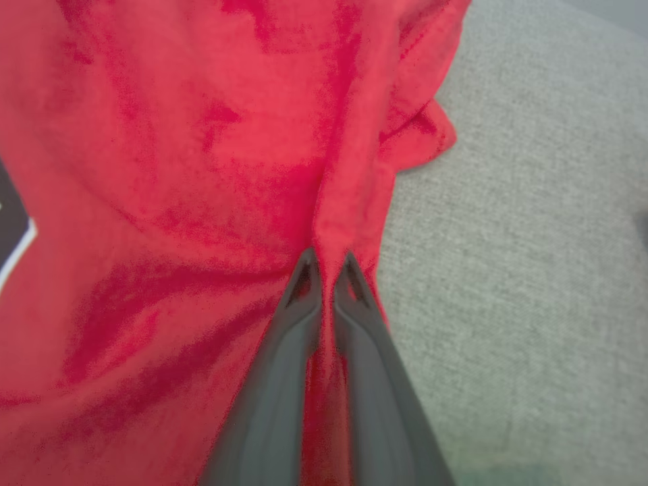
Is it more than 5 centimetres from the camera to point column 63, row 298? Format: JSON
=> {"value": true}
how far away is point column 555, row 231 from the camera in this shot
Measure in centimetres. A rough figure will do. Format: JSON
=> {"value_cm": 12}
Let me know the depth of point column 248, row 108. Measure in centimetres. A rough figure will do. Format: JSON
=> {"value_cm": 11}
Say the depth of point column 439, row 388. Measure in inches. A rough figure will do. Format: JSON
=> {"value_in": 4}
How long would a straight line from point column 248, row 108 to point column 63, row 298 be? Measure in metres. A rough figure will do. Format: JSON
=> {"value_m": 0.08}
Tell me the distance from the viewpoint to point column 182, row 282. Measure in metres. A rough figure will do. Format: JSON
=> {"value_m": 0.09}
